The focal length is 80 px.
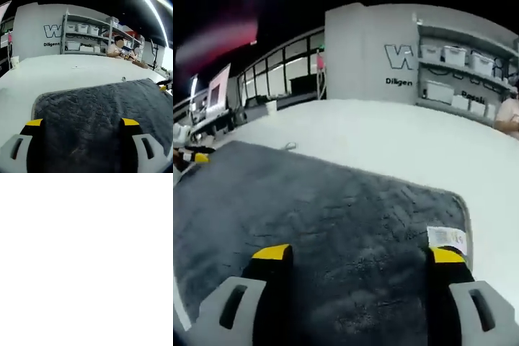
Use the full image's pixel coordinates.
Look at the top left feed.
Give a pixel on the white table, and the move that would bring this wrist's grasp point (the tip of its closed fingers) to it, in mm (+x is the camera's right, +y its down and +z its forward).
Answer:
(55, 76), offset (-116, -94, 166)

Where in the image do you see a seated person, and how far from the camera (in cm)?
(118, 48), 151.0 cm

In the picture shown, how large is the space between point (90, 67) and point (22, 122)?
0.42m

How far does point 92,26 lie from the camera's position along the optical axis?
2248mm

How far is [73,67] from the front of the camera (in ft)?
1.32

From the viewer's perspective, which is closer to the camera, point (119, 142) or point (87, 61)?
point (119, 142)

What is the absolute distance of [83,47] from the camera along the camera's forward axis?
7.094 feet

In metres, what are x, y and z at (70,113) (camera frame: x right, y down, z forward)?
(-0.031, 0.054, 0.142)

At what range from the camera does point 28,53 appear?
1.76m

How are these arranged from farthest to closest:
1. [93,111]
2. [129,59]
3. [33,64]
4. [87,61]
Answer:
[129,59], [87,61], [33,64], [93,111]

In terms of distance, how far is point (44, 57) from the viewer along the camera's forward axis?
67.1cm

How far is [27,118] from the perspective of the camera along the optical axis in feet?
0.35

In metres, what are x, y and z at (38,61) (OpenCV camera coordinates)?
(-0.386, -0.200, 0.498)

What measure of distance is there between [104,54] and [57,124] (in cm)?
263.7

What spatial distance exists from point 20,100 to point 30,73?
0.20 m

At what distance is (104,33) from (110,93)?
3.33 meters

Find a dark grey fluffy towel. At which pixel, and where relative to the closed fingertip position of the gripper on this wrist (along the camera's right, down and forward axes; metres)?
(109, 108), offset (0.064, 0.001, 0.044)

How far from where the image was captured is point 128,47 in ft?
8.90

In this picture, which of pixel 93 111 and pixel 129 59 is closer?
pixel 93 111

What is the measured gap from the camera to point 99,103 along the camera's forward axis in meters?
0.18
